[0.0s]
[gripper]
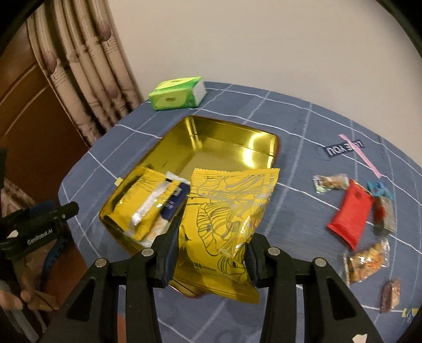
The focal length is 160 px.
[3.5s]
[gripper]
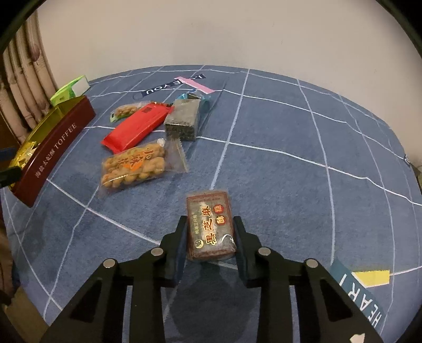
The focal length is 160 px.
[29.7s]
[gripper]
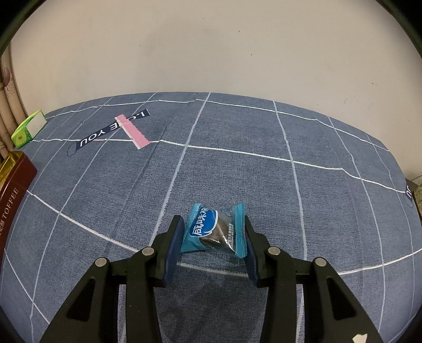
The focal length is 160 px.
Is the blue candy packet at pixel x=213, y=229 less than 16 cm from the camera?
Yes
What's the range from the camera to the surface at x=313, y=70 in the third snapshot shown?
Depth: 20.7 cm.
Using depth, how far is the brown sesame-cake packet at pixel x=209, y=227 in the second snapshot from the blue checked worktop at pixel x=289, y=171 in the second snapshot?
It comes to 10.6 cm.
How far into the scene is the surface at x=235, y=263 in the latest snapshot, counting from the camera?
10.6 cm, roughly.
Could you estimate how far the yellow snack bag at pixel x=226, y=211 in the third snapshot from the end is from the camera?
Maybe 9.6 cm.
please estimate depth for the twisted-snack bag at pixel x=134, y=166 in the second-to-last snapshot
Roughly 14.4 cm.
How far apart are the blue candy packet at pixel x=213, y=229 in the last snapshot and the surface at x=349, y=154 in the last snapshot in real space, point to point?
Best guess: 24.6 cm.
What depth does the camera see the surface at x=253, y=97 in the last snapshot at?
The surface at x=253, y=97 in the last snapshot sits about 27.8 cm away.
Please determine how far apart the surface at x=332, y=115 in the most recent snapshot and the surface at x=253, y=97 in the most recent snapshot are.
It's about 18.2 cm.
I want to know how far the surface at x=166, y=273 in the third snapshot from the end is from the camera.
6.6 cm from the camera.
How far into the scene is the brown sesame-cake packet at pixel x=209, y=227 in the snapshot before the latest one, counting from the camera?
Estimated at 10.5 cm.
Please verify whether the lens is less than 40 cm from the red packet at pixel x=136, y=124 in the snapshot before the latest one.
Yes
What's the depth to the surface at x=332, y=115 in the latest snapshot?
It's about 25.6 cm away.
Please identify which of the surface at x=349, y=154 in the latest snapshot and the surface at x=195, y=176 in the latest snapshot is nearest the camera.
Closer: the surface at x=195, y=176 in the latest snapshot
